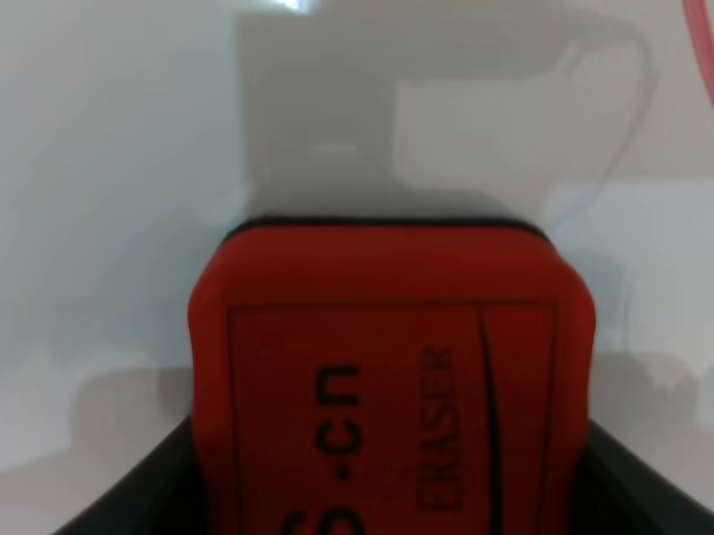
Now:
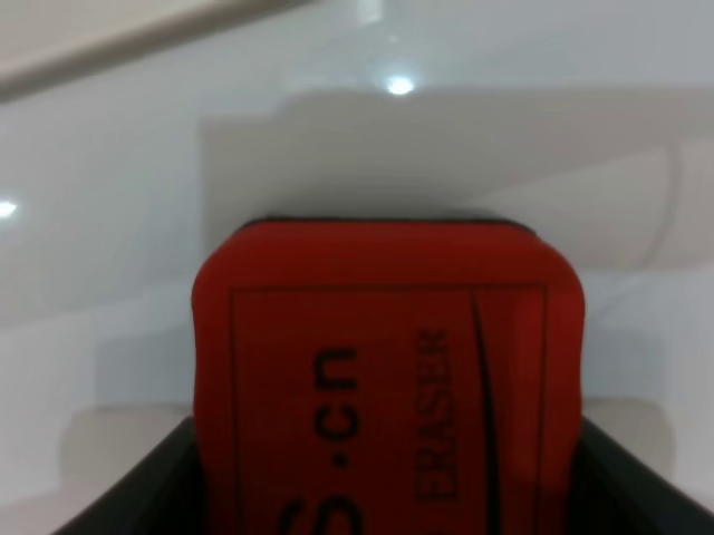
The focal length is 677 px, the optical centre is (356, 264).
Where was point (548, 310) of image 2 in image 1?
moved
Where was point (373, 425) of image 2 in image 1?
moved
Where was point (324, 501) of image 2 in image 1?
moved
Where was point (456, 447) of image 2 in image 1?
moved
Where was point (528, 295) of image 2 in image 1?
moved
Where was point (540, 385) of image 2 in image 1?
moved
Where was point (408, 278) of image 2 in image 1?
moved
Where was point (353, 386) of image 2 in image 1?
moved
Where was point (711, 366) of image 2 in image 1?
out of view
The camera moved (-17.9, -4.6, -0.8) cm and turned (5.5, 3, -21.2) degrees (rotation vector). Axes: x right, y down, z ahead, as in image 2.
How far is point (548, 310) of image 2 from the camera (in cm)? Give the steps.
In image 1: it moved, so can't triangulate
Depth ≈ 9.7 cm
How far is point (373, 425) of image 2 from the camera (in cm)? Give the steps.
In image 1: it moved, so can't triangulate
Depth ≈ 9.8 cm
